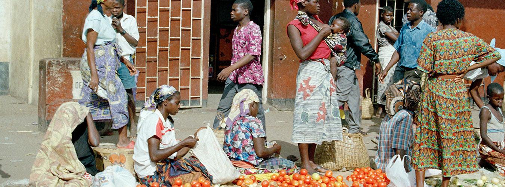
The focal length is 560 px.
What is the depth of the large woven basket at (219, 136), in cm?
634.4
